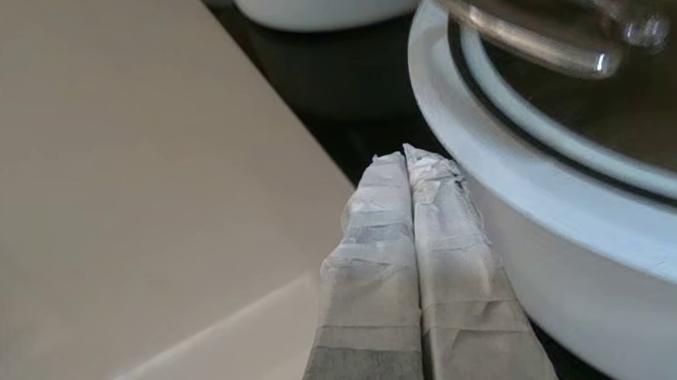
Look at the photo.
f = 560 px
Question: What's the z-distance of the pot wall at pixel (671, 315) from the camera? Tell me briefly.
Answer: Maybe 0.190 metres.

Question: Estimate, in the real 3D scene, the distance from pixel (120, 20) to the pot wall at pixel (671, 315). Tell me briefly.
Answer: Around 0.715 metres, point to point.

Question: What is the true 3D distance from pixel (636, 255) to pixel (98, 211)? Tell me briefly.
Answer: Around 0.409 metres, point to point.

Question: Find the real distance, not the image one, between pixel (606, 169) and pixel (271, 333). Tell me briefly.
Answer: approx 0.214 metres

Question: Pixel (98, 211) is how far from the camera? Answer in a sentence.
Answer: The depth is 0.459 metres.

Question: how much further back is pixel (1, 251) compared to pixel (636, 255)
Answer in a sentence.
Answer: The gap is 0.288 metres.

